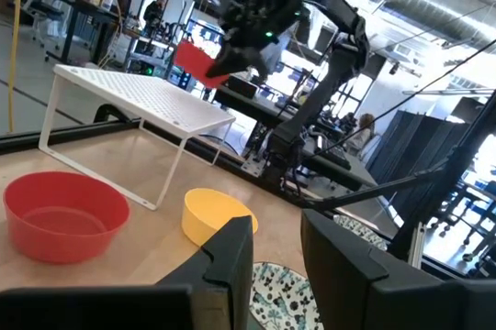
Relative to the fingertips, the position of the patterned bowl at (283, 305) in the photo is lower.
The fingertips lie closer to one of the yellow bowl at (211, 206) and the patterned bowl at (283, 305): the patterned bowl.
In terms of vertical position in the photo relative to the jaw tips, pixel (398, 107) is further up.
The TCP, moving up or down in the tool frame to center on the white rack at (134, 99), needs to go 1mm up.
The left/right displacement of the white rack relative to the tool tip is 176mm left.
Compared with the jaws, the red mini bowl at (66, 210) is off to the left.
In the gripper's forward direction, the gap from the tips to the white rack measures 348mm.
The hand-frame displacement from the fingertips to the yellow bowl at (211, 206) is 68mm left, 173mm down and 344mm forward.
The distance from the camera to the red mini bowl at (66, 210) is 359mm.
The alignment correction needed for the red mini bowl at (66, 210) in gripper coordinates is 229mm left and 116mm down.
